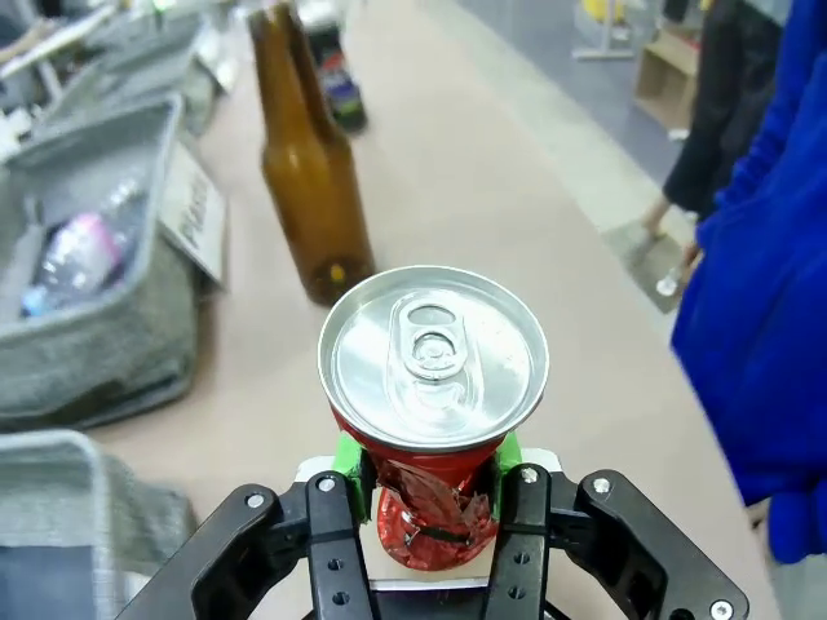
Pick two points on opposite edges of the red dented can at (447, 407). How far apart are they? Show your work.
Physical size ≈ 4.5 cm
Endpoints: (359, 441), (547, 371)
Size in pixels = sqrt((547 - 359)^2 + (441 - 371)^2) = 201 px
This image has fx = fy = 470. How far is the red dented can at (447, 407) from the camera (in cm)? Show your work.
Distance = focal length * physical size / size in pixels = 470 * 4.5 / 201 = 10.5 cm
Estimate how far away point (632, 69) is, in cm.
240.0
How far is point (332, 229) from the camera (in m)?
0.269
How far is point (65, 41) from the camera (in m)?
1.167
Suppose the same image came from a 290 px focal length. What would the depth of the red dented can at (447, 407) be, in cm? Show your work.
Distance = focal length * physical size / size in pixels = 290 * 4.5 / 201 = 6.5 cm
